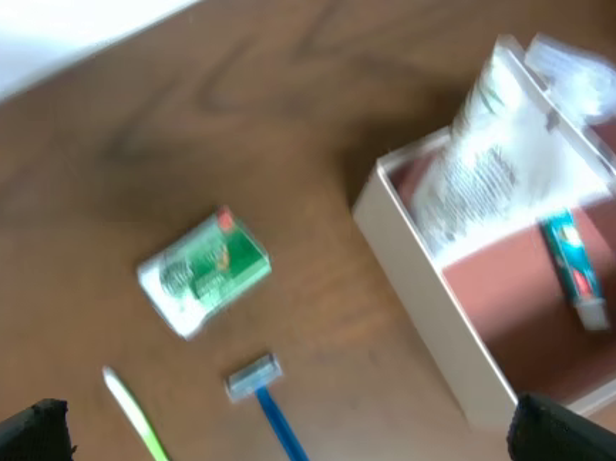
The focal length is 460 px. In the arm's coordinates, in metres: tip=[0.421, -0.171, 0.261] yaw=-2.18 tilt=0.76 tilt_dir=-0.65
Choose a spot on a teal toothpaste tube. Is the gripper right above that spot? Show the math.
Teal toothpaste tube: pixel (559, 229)
Spot straight below the gripper: (263, 405)
Offset right in the picture: about 0.242 m
Offset up in the picture: about 0.141 m
Picture right, in the arm's axes = (cos(yaw), sin(yaw)) = (cos(-2.18), sin(-2.18)) = (-0.572, -0.820)
Picture up, in the arm's axes = (-sin(yaw), cos(yaw)) = (0.820, -0.572)
Move = offset right * picture right + offset up * picture up = 0.242 * (-0.572, -0.820) + 0.141 * (0.820, -0.572) = (-0.023, -0.279) m
Goal = tip + move = (0.421, -0.171) + (-0.023, -0.279) = (0.398, -0.450) m
Distance to move = sqrt((-0.023)^2 + (-0.279)^2) = 0.280 m
Lined up (within 0.02 m)? 0.280 >= 0.02, so no
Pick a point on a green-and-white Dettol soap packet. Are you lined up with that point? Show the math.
Green-and-white Dettol soap packet: pixel (209, 268)
Spot straight below the gripper: (263, 405)
Offset right in the picture: about -0.043 m
Offset up in the picture: about 0.098 m
Picture right, in the arm's axes = (cos(yaw), sin(yaw)) = (cos(-2.18), sin(-2.18)) = (-0.572, -0.820)
Picture up, in the arm's axes = (-sin(yaw), cos(yaw)) = (0.820, -0.572)
Move = offset right * picture right + offset up * picture up = -0.043 * (-0.572, -0.820) + 0.098 * (0.820, -0.572) = (0.105, -0.021) m
Goal = tip + move = (0.421, -0.171) + (0.105, -0.021) = (0.526, -0.192) m
Distance to move = sqrt(0.105^2 + (-0.021)^2) = 0.107 m
Lined up (within 0.02 m)? 0.107 >= 0.02, so no
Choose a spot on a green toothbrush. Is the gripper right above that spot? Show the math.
Green toothbrush: pixel (127, 403)
Spot straight below the gripper: (263, 405)
Offset right in the picture: about -0.102 m
Offset up in the picture: about 0.000 m
Picture right, in the arm's axes = (cos(yaw), sin(yaw)) = (cos(-2.18), sin(-2.18)) = (-0.572, -0.820)
Picture up, in the arm's axes = (-sin(yaw), cos(yaw)) = (0.820, -0.572)
Move = offset right * picture right + offset up * picture up = -0.102 * (-0.572, -0.820) + 0.000 * (0.820, -0.572) = (0.058, 0.084) m
Goal = tip + move = (0.421, -0.171) + (0.058, 0.084) = (0.479, -0.087) m
Distance to move = sqrt(0.058^2 + 0.084^2) = 0.102 m
Lined up (within 0.02 m)? 0.102 >= 0.02, so no
